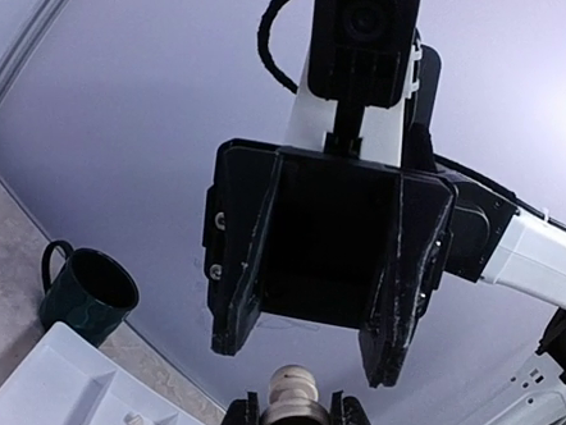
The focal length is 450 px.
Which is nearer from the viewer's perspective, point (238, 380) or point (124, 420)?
point (124, 420)

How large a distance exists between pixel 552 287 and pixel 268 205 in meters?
0.27

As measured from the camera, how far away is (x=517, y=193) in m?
0.56

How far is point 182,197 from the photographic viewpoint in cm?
61.5

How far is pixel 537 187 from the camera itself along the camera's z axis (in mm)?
549

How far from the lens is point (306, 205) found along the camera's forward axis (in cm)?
16.0

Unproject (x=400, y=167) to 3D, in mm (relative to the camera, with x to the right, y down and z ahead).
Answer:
(47, -18, 176)

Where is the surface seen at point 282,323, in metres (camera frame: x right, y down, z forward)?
(-0.001, 0.154, 0.620)

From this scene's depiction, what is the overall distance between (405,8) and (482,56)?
487mm

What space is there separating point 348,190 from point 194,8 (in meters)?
0.53

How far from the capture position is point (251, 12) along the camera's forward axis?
570mm

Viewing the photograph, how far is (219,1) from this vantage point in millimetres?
573

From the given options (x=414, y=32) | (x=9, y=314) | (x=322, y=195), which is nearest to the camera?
(x=414, y=32)

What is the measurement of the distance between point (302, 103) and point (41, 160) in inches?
23.65

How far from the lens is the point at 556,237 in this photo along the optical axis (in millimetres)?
283

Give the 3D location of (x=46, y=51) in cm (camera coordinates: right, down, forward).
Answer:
(-37.5, -25.1, 61.9)

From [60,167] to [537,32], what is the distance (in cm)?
72.2

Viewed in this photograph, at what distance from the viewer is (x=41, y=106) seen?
630 millimetres

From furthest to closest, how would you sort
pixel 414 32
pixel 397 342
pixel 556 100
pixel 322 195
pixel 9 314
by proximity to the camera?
pixel 556 100 → pixel 9 314 → pixel 322 195 → pixel 414 32 → pixel 397 342

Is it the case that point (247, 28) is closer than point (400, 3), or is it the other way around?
point (400, 3)

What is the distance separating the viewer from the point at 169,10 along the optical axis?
1.916 ft

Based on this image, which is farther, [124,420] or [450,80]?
[450,80]

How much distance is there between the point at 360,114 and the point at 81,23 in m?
0.60
